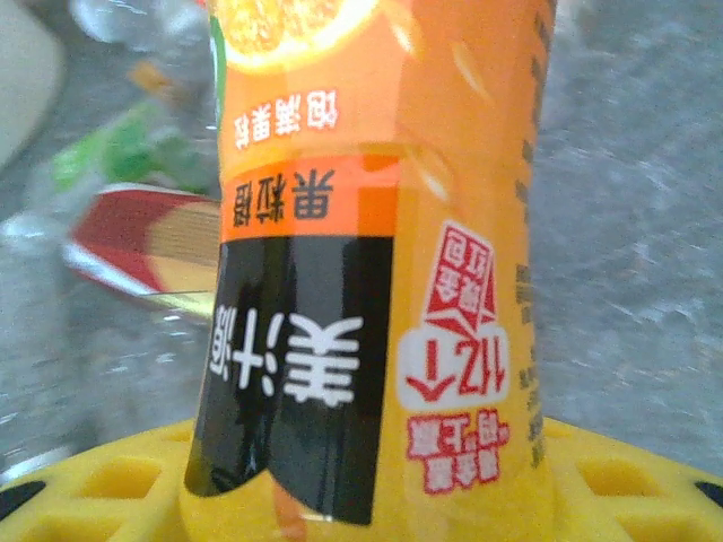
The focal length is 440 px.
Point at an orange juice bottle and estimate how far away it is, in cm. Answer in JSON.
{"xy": [369, 411], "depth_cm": 4.9}
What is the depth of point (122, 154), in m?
0.273
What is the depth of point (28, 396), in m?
0.304
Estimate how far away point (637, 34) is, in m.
0.243
